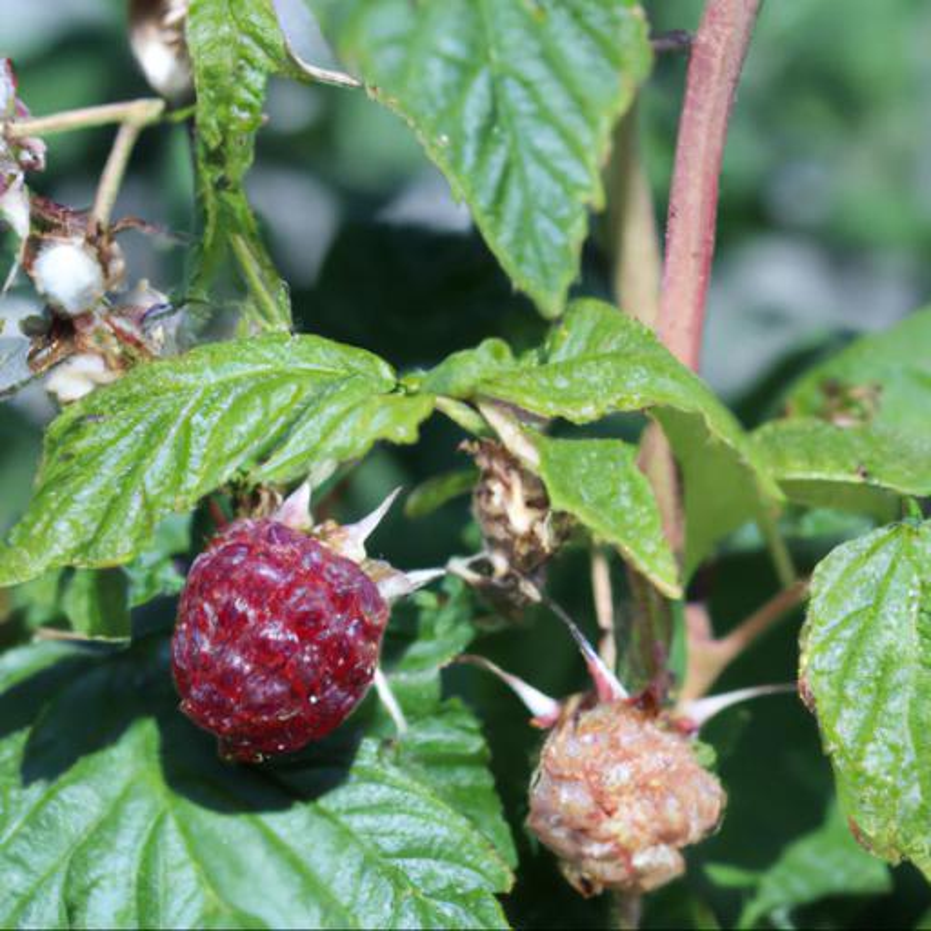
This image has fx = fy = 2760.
**Question:** In terms of distance to the camera, which is greater: the point at (440, 8) or the point at (497, 717)?
**Answer:** the point at (497, 717)

**Question:** I'd like the distance from the camera to the ripe red raspberry near (273, 639).
**Answer:** 22.2 cm

**Question:** Find the distance between the green leaf near (653, 384) and the ripe red raspberry near (273, 639).
**Answer:** 3.7 cm

**Question:** what depth is the green leaf near (653, 384) at
**Answer:** 21.9 cm

**Question:** The point at (439, 388) is how far from the camera?
**Answer:** 22.2 cm

**Question:** Please tell me the depth of the point at (830, 660) as seen from the camera.
**Answer:** 22.1 cm

